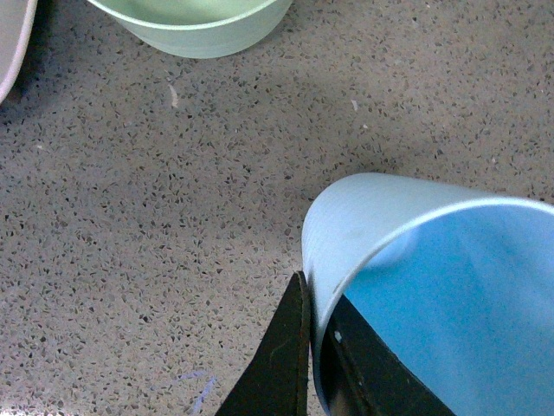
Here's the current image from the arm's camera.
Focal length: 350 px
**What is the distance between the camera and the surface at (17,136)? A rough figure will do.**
7 inches

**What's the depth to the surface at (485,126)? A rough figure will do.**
7 inches

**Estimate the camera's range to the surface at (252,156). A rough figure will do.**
7 inches

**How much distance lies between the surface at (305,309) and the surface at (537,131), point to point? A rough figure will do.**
7 inches

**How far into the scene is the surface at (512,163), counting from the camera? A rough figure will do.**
7 inches

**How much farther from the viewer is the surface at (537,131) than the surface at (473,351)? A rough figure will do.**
3 inches

